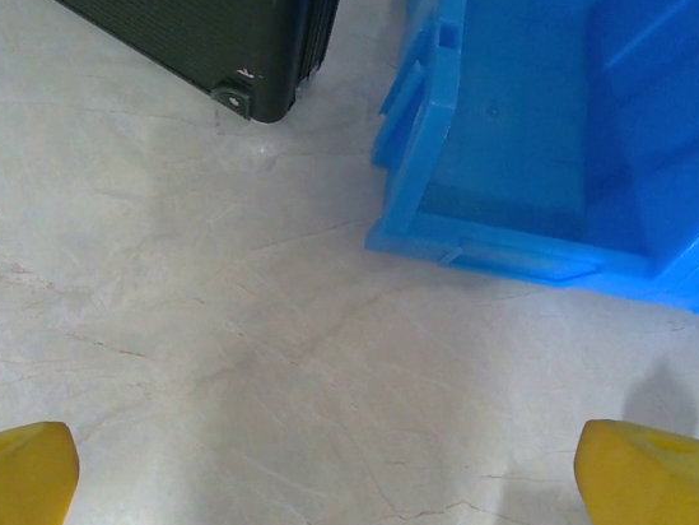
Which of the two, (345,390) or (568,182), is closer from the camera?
(345,390)

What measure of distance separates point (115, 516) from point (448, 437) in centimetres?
17.2

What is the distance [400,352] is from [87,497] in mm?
172

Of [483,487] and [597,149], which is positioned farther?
[597,149]

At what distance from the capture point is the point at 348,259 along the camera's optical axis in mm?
284

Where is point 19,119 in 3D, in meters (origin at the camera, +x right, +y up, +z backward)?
(-0.182, 0.079, -0.264)

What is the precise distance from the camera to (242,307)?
0.27 meters

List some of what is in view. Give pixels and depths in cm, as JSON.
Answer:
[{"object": "ribbed black case", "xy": [177, 17], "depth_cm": 21.8}]

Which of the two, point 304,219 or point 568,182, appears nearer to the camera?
point 304,219

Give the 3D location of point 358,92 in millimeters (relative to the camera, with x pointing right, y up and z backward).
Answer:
(5, 105, -310)

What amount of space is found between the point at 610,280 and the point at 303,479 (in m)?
0.19

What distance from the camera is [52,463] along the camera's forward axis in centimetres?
8.3

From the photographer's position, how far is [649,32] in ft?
0.97

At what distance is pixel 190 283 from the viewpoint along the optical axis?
0.26 meters

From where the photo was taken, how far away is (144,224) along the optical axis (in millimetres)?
265

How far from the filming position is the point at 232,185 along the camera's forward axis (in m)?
0.28

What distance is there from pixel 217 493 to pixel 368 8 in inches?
11.91

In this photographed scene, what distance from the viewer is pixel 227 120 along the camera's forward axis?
288 millimetres
